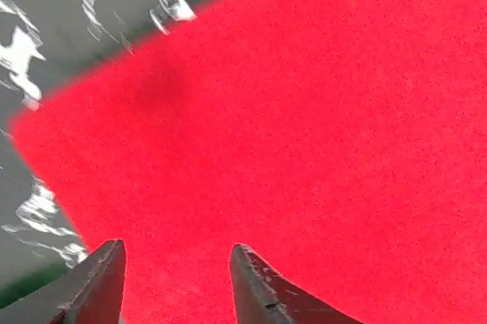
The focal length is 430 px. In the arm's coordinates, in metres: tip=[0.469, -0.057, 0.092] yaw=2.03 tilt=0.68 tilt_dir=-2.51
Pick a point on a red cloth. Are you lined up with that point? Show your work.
Red cloth: pixel (325, 130)
Where the gripper would land, going straight down: (199, 207)
Gap right in the picture ≈ 0.062 m
Gap up in the picture ≈ 0.041 m
Picture right, in the arm's axes = (cos(yaw), sin(yaw)) = (cos(2.03), sin(2.03)) = (-0.443, 0.896)
Picture up, in the arm's axes = (-sin(yaw), cos(yaw)) = (-0.896, -0.443)
Move = gap right · picture right + gap up · picture up = 0.062 · (-0.443, 0.896) + 0.041 · (-0.896, -0.443) = (-0.064, 0.037) m
New position = tip + move = (0.469, -0.057) + (-0.064, 0.037) = (0.405, -0.020) m
Distance to move = √((-0.064)² + 0.037²) = 0.074 m
Lined up (within 0.02 m)? 0.074 ≥ 0.02, so no
